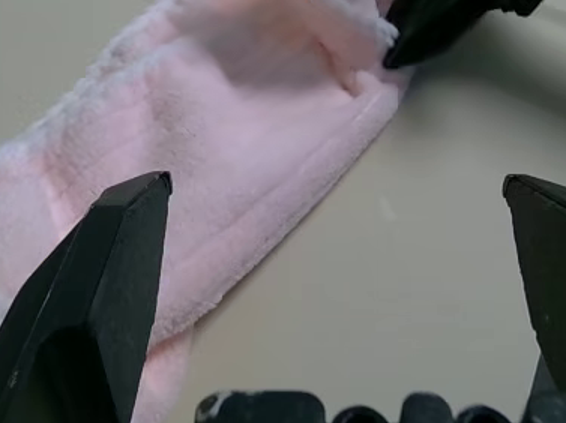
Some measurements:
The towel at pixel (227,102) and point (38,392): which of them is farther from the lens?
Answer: The towel at pixel (227,102).
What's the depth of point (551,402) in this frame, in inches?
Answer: 2.4 in.
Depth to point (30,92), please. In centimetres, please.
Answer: 25.1 cm.
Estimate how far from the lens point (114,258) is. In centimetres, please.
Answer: 9.3 cm.
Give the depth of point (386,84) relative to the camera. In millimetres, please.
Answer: 279 mm.
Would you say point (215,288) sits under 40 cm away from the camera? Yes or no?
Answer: Yes.
